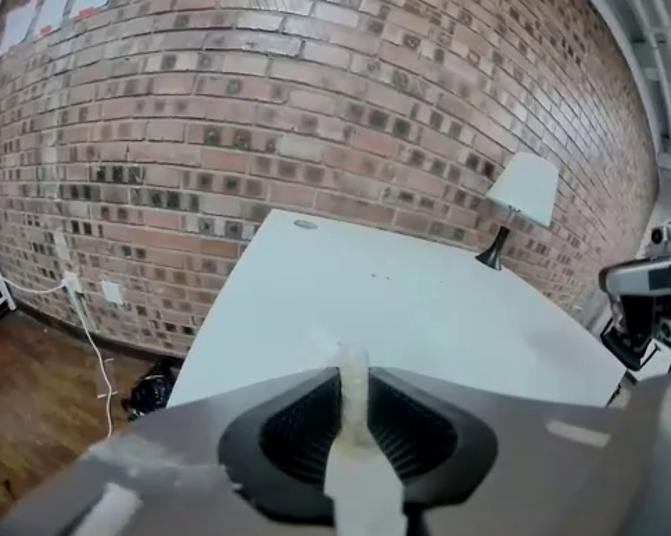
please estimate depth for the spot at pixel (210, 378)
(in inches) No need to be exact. 5in
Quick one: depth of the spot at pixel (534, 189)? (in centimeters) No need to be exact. 41cm
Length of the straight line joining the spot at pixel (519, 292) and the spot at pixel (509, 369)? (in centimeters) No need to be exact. 36cm
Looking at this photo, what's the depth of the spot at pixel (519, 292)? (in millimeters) 428mm
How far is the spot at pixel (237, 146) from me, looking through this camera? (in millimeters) 454mm
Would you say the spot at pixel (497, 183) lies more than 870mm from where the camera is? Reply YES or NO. NO
